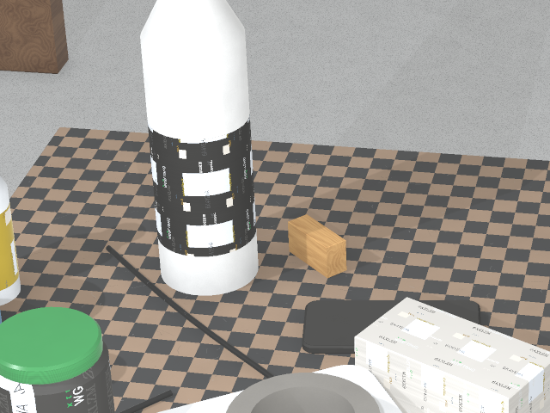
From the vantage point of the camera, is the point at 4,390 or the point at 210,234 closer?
the point at 4,390

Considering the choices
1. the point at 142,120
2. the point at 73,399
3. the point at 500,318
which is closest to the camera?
the point at 73,399

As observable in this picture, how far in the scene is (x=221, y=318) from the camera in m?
1.609

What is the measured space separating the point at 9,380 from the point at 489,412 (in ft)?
1.155

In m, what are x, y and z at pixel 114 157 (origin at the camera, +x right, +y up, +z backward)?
(-0.161, 0.049, -1.872)

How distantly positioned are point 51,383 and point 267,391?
0.159m

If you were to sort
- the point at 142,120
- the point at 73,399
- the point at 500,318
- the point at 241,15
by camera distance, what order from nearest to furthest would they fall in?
1. the point at 73,399
2. the point at 500,318
3. the point at 142,120
4. the point at 241,15

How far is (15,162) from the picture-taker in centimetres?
356.6

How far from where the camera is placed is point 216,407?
54.80 inches

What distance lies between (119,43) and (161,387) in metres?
2.550

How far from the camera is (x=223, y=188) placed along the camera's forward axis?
159.4 cm

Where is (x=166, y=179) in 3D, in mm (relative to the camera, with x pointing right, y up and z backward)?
(-93, 23, -1597)

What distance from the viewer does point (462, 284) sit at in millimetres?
1640

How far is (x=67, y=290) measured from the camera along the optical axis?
5.447ft

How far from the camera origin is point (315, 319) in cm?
158.7

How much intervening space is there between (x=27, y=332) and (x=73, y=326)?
33mm

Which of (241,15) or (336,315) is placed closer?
(336,315)

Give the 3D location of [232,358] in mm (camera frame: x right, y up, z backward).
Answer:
(-35, -126, -1556)

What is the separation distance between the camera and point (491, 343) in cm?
141.9

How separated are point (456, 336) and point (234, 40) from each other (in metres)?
0.315

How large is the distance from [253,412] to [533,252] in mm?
428

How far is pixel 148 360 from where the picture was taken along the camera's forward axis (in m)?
1.560
